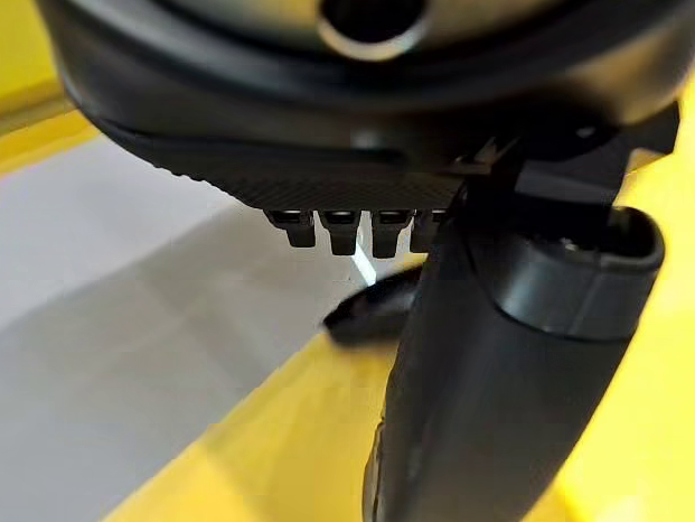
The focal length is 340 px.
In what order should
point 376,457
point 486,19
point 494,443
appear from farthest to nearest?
point 376,457, point 494,443, point 486,19

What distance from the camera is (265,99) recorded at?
53mm

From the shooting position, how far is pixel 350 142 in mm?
59

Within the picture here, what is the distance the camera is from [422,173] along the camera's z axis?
2.55 inches

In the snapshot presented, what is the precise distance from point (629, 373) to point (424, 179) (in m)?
0.174

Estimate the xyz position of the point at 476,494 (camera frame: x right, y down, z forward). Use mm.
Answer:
(29, 52, 73)

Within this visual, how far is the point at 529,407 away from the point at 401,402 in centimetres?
2.7

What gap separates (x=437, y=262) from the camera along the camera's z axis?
66mm

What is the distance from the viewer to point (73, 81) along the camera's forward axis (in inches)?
2.20

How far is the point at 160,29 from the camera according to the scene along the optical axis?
47 millimetres

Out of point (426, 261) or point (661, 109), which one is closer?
point (661, 109)

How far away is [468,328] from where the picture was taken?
59 millimetres

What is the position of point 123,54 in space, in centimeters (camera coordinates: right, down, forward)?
(-3.1, -2.9, 5.0)

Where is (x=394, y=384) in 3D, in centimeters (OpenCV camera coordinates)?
(1.1, 2.9, 7.8)

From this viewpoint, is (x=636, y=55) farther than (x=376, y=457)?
No

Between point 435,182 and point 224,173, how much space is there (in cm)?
4.3

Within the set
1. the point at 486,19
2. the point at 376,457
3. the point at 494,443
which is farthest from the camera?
the point at 376,457

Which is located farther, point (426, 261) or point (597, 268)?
point (426, 261)

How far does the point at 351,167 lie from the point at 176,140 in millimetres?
32

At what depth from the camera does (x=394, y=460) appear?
79mm

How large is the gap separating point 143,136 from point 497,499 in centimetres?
10.4

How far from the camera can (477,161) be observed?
0.059m

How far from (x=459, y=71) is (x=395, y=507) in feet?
0.307
